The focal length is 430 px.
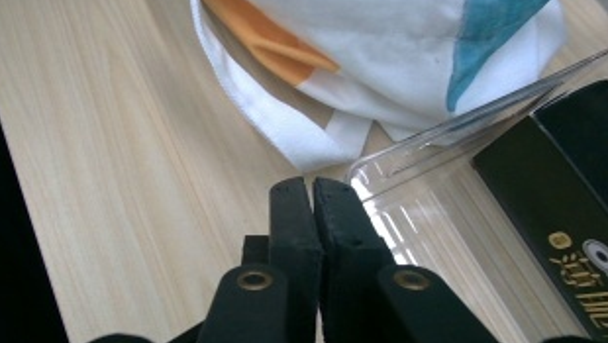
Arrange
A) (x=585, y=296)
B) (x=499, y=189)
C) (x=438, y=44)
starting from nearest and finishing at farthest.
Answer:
(x=438, y=44) → (x=585, y=296) → (x=499, y=189)

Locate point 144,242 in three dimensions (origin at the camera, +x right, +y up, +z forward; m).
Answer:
(-0.079, -0.035, 0.205)

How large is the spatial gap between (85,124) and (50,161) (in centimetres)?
2.7

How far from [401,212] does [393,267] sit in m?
0.160

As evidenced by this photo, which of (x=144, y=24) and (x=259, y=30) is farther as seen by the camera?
(x=144, y=24)

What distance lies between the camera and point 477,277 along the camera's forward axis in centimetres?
22.5

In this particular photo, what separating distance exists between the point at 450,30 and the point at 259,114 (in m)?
0.088

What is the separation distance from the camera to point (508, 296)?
0.733ft

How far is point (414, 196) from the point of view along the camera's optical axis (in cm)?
23.7

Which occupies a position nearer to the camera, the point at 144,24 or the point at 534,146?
the point at 534,146

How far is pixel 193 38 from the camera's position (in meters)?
0.255

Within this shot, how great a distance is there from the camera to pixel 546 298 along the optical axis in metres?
0.227

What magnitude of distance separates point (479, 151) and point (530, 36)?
61 millimetres

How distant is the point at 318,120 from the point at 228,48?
6.8 cm

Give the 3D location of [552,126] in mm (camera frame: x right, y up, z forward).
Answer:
(107, 19, 193)

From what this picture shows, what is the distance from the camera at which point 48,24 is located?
244 millimetres

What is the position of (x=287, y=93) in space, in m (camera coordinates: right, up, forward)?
(-0.010, 0.045, 0.249)

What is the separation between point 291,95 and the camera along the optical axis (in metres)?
0.248

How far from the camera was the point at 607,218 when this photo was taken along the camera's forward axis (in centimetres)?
18.1

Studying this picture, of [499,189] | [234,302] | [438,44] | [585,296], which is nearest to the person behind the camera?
[234,302]

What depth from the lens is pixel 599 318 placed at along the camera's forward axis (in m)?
0.204

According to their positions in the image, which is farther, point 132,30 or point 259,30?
point 132,30

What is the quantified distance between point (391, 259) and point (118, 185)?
176 mm
